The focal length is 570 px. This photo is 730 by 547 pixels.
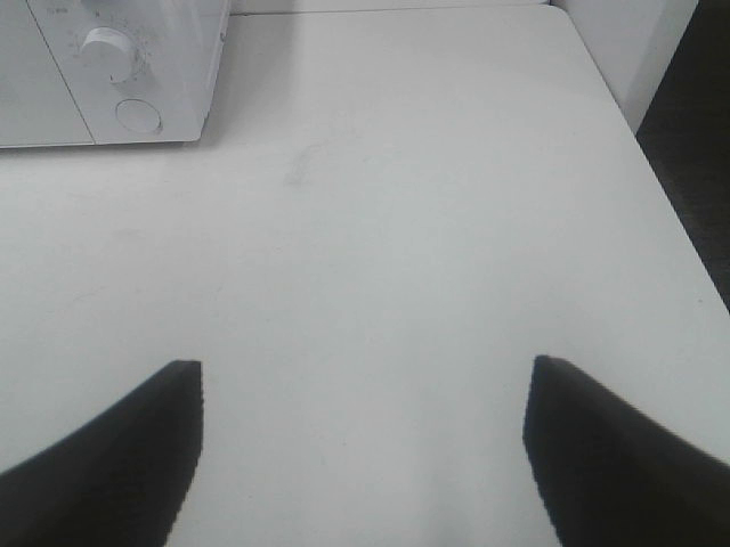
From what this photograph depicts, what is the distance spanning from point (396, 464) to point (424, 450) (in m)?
0.02

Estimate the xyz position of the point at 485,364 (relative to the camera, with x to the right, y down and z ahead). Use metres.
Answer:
(0.079, 0.074, 0.373)

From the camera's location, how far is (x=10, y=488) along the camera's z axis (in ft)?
0.23

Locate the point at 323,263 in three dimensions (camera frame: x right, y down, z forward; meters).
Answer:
(-0.031, 0.010, 0.428)

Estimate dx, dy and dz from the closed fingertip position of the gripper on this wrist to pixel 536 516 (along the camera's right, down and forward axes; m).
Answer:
(0.093, 0.113, 0.192)

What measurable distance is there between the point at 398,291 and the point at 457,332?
52 millimetres

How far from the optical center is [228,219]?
45.8 centimetres

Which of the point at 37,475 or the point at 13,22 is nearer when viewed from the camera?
the point at 37,475

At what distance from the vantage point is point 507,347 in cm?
38.1

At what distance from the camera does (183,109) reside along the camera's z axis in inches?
18.56

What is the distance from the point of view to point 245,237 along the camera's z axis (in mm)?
445

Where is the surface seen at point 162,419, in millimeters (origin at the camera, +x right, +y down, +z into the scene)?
(-34, 29, 97)

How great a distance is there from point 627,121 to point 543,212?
19.7 cm

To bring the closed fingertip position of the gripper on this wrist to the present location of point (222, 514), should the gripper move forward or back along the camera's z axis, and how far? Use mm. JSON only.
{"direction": "forward", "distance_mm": 194}

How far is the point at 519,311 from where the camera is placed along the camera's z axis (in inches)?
15.70

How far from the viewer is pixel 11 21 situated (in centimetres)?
40.6

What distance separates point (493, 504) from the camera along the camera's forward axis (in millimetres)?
316

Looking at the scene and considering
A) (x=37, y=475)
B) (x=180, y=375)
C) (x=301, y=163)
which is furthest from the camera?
(x=301, y=163)

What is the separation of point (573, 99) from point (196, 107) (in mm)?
355

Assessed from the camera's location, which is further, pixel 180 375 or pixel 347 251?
pixel 347 251

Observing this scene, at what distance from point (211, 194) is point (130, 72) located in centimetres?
10.9

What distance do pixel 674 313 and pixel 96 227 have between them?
43.5cm

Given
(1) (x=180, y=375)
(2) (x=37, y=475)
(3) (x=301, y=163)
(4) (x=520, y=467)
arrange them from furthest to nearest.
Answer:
(3) (x=301, y=163) → (4) (x=520, y=467) → (1) (x=180, y=375) → (2) (x=37, y=475)

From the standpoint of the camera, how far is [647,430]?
88 mm

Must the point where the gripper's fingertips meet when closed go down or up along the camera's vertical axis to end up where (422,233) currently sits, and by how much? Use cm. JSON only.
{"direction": "up", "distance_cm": 4.5}

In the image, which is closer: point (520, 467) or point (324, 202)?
point (520, 467)

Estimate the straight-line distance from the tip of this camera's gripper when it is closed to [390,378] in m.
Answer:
0.25
